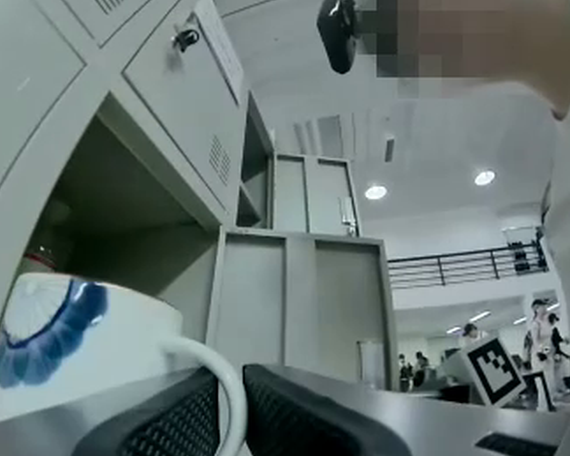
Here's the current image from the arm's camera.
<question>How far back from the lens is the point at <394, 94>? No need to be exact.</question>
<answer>1569 millimetres.</answer>
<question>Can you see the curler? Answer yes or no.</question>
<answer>No.</answer>
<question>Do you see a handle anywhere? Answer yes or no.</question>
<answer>Yes.</answer>
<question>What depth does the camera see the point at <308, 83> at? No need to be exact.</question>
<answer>1646 millimetres.</answer>
